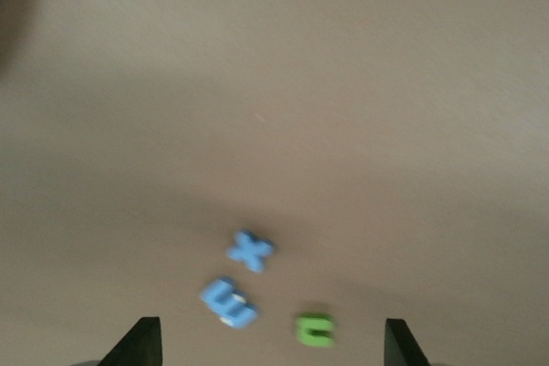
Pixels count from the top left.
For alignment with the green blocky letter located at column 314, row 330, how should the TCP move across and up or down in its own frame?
right by 2.3 cm, down by 4.8 cm
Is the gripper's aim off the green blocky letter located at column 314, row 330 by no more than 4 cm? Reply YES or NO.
NO
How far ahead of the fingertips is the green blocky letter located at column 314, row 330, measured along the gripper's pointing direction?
roughly 11.6 cm
